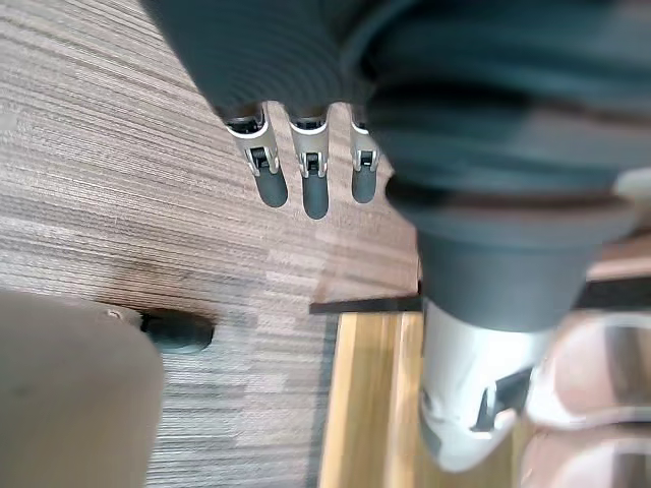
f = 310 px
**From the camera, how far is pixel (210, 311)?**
544 millimeters.

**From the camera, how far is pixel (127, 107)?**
522 millimeters.

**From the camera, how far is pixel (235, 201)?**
587 millimeters.

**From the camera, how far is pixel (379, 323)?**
556 millimeters.

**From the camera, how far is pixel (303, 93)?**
78 millimeters.

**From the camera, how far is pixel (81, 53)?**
499 millimeters.

